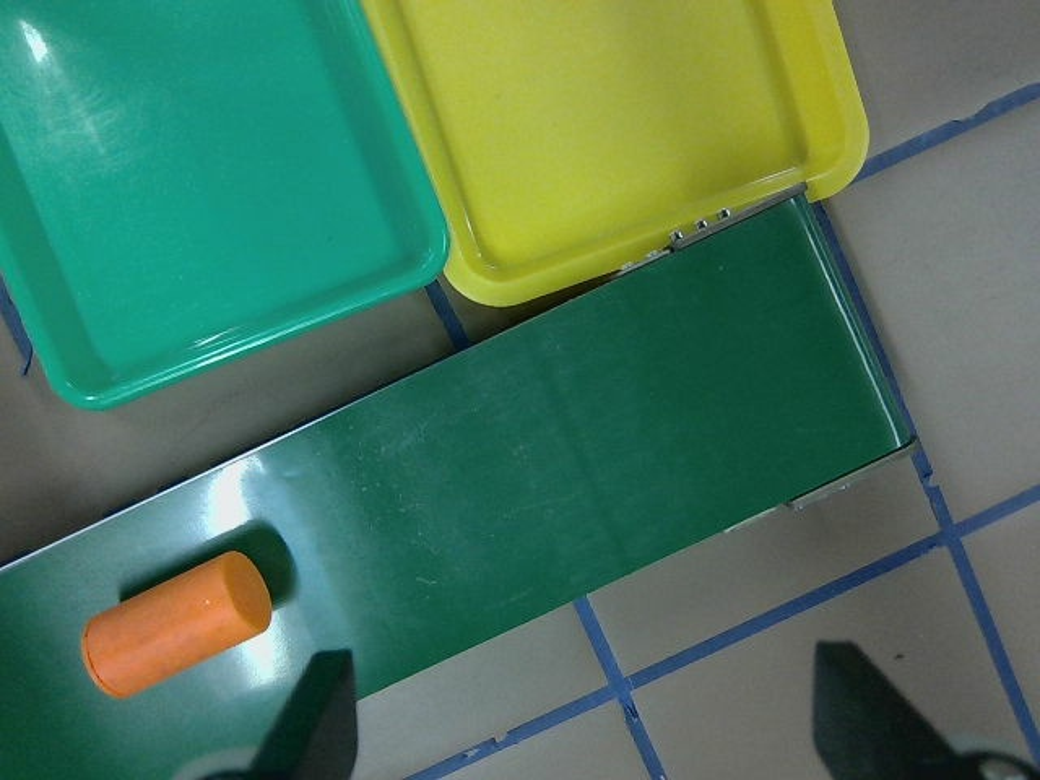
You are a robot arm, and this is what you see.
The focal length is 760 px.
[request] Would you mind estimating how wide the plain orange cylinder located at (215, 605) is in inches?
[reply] 1.7 inches
